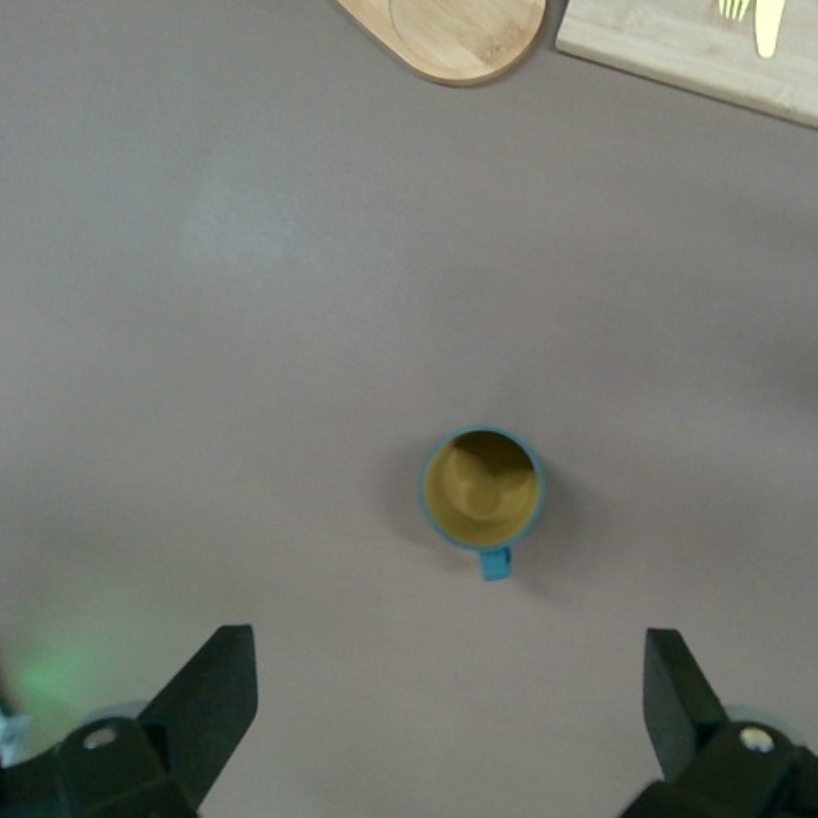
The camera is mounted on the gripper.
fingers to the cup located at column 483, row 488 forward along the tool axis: 0.352 meters.
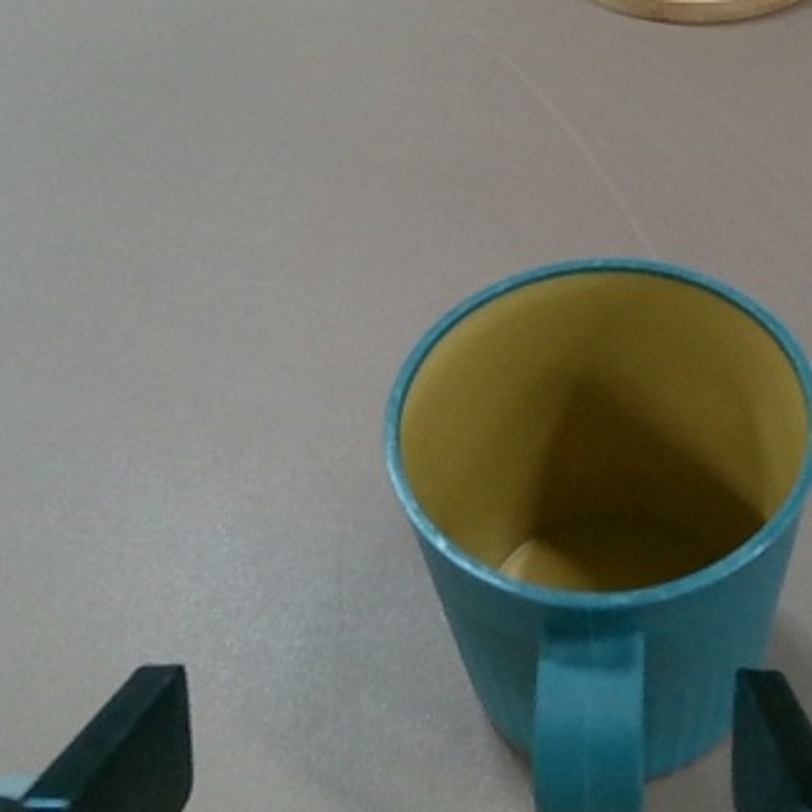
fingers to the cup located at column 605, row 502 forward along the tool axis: 0.111 meters.
